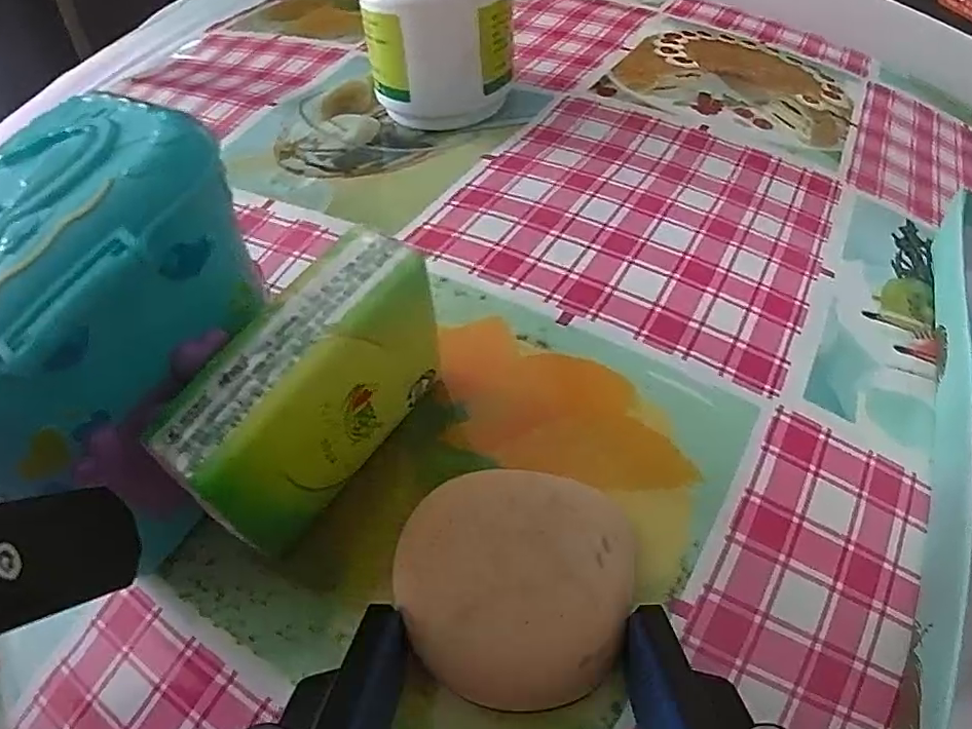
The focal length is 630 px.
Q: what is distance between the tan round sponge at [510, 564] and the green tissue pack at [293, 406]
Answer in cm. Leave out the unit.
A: 4.9
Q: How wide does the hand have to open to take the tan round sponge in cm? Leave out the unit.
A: 4.5
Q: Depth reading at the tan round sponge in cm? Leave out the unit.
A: 11.5
